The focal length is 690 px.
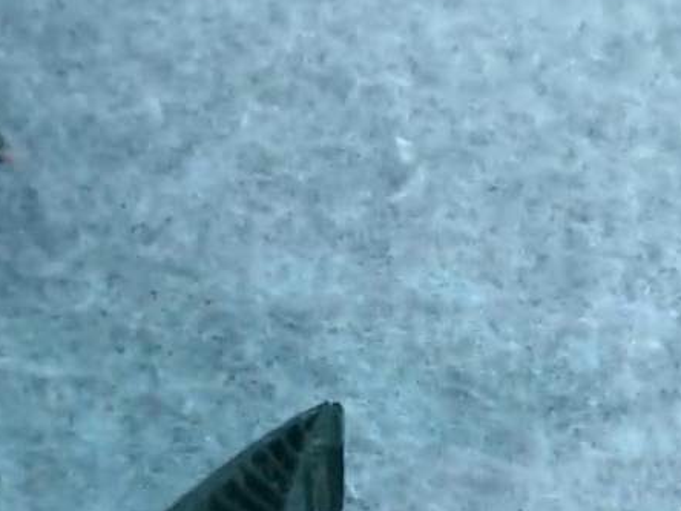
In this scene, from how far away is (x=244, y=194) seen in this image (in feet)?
0.433

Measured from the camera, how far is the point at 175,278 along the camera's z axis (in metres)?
0.129

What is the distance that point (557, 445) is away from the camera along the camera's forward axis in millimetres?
128

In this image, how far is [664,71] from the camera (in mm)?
140

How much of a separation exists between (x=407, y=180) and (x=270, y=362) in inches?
1.70

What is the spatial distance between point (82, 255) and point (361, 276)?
50 millimetres

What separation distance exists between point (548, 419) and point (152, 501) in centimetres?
7.4

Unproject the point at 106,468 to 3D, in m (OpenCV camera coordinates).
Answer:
(-0.041, 0.038, 0.124)

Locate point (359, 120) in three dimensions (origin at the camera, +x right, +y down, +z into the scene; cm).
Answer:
(0.4, -2.6, 13.5)

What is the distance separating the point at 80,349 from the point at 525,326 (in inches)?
3.23

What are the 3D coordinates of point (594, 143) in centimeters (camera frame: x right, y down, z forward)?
(5.1, -2.3, 13.7)

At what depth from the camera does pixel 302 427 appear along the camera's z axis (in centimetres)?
11.3

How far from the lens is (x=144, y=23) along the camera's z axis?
136mm

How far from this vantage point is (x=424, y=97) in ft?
0.447

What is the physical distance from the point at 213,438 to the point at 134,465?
14 millimetres

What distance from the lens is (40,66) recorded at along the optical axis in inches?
5.27

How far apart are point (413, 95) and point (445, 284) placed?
37 millimetres

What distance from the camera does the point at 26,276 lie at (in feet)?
0.421
